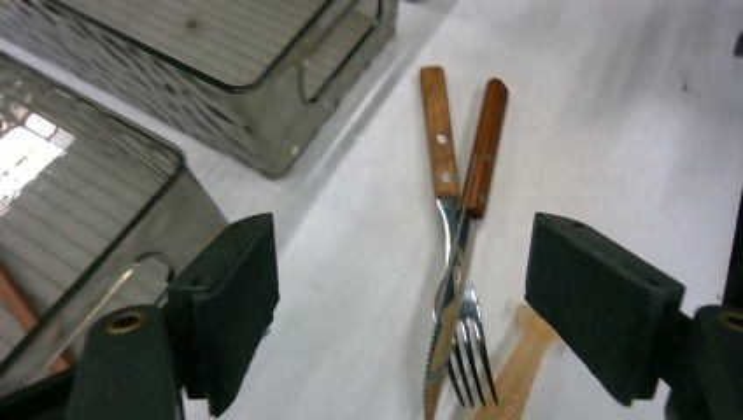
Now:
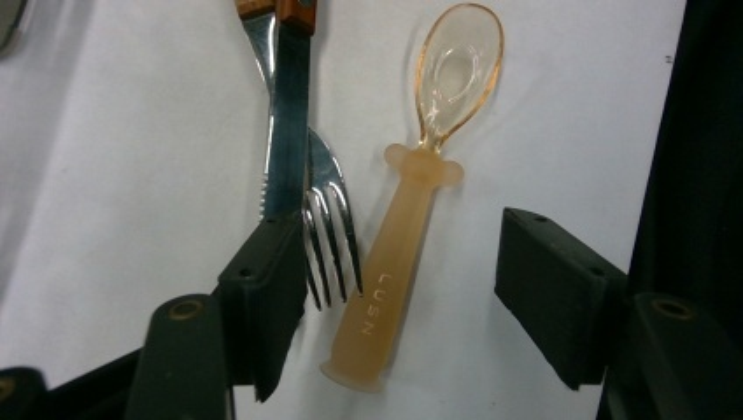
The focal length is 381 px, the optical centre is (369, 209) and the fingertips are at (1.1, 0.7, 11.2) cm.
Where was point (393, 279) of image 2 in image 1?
[517, 401]
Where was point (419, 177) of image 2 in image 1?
[540, 333]
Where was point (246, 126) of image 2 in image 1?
[421, 263]
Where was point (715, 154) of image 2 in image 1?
out of view
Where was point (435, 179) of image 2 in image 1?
[551, 337]
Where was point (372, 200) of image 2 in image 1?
[498, 339]
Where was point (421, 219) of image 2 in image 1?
[536, 365]
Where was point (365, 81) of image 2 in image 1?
[505, 255]
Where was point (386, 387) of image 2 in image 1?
out of view
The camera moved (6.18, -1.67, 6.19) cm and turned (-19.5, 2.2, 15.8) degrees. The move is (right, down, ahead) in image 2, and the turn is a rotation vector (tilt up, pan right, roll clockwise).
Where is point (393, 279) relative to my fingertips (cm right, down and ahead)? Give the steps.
In image 1: (517, 401)
Lens distortion: small
Without the rotation = (517, 401) rotated by (19.5, -2.2, -15.8) degrees = (514, 218)
Shift in x = 514 − 393 = 121 px
Pixels from centre = 514 − 369 = 145 px
Depth = (focal length × move right − pixels from centre × move ahead) / shift = (381 × 6.18 − 145 × 6.19) / 121 = (2354.58 − 897.55) / 121 = 1457.03 / 121 = 12.0 cm
Right of the camera = (x − centre x) × depth / focal length = (393 − 369) × 12.0 / 381 = 0.8 cm
Down from the camera = (y − centre y) × depth / focal length = (279 − 209) × 12.0 / 381 = 2.2 cm
Offset = (right, down, depth) − fingertips = (0.8, 2.2, 12.0) − (1.1, 0.7, 11.2) = (-0.3, 1.5, 0.8) cm
Between the fingers? maybe
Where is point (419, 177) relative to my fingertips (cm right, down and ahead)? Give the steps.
In image 1: (540, 333)
Lens distortion: small
Without the rotation = (540, 333) rotated by (19.5, -2.2, -15.8) degrees = (527, 154)
Shift in x = 527 − 419 = 108 px
Pixels from centre = 527 − 369 = 158 px
Depth = (focal length × move right − pixels from centre × move ahead) / shift = (381 × 6.18 − 158 × 6.19) / 108 = (2354.58 − 978.02) / 108 = 1376.56 / 108 = 12.7 cm
Right of the camera = (x − centre x) × depth / focal length = (419 − 369) × 12.7 / 381 = 1.7 cm
Down from the camera = (y − centre y) × depth / focal length = (177 − 209) × 12.7 / 381 = -1.1 cm
Offset = (right, down, depth) − fingertips = (1.7, -1.1, 12.7) − (1.1, 0.7, 11.2) = (0.6, -1.8, 1.5) cm
Between the fingers? no
